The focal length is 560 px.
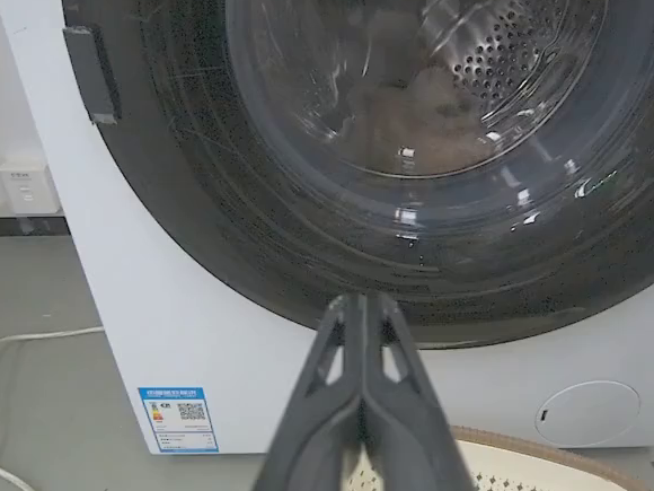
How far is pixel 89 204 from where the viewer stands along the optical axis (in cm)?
46.9

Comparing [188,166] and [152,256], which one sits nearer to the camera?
[188,166]

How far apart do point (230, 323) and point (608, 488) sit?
0.37 meters

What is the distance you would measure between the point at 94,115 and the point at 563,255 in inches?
14.13

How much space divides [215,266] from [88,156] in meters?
0.13

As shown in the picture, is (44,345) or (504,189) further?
(44,345)

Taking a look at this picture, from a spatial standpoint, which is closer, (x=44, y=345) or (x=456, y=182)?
(x=456, y=182)

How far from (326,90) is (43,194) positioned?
2.756 ft

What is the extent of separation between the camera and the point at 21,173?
1071mm

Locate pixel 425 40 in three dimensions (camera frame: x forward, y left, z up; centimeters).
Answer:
(42.8, -7.6, 15.7)

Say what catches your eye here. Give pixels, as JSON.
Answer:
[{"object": "glass", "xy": [442, 53]}]

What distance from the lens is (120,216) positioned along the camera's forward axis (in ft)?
1.55

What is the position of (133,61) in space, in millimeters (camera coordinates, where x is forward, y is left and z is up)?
(380, 127, 121)

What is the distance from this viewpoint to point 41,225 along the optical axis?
3.816ft

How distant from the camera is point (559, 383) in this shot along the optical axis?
21.93 inches

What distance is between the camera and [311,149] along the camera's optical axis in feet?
1.52

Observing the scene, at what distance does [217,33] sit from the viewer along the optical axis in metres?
0.40

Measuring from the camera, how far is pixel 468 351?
537 millimetres
